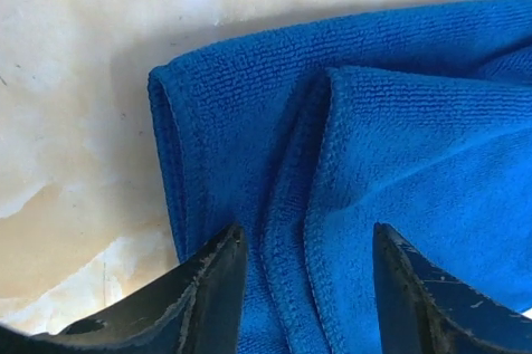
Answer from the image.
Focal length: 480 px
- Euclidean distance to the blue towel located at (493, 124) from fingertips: 7.2 centimeters
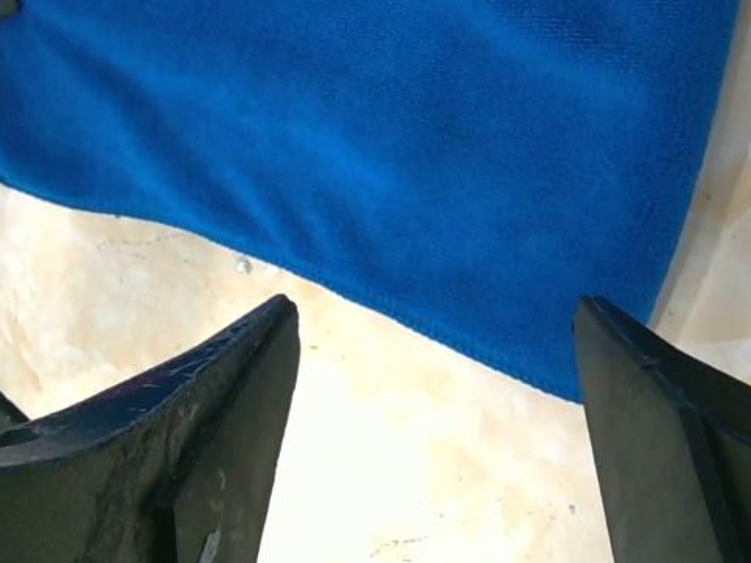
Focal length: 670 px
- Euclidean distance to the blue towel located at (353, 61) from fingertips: 11.3 centimeters
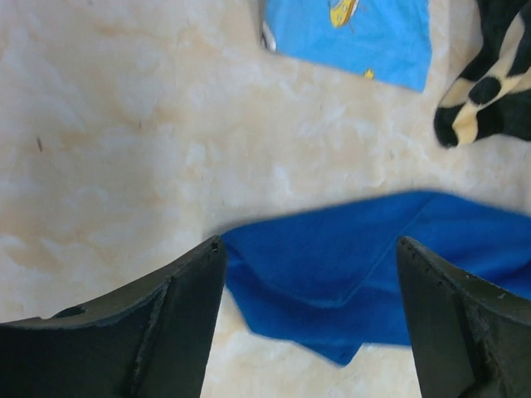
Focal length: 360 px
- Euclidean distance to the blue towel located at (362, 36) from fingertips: 23.0 centimeters
